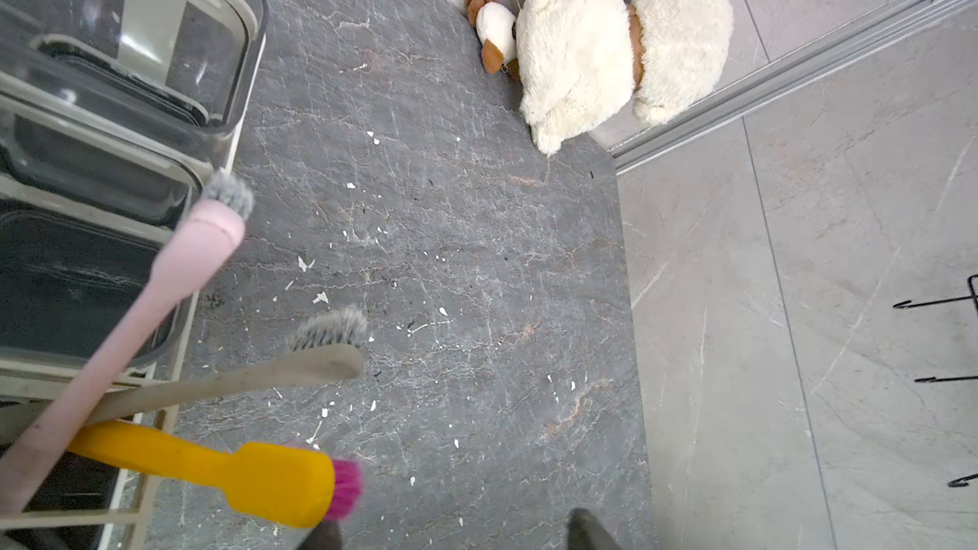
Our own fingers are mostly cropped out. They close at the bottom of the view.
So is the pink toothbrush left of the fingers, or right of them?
left
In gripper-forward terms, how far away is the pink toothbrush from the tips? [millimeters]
approximately 16 mm
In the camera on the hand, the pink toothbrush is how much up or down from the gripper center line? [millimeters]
64 mm up
